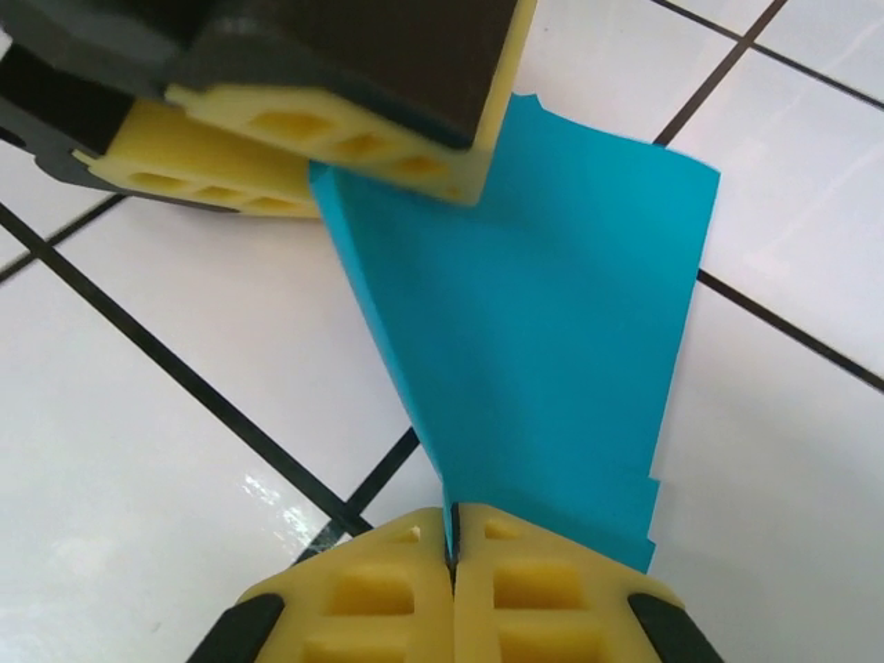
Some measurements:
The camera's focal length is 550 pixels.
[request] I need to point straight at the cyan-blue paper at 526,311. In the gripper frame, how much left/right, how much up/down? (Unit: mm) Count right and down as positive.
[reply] [18, -21]
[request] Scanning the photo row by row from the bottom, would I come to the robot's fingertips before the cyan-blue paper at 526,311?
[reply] yes
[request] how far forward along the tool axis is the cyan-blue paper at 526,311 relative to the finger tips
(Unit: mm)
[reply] 48
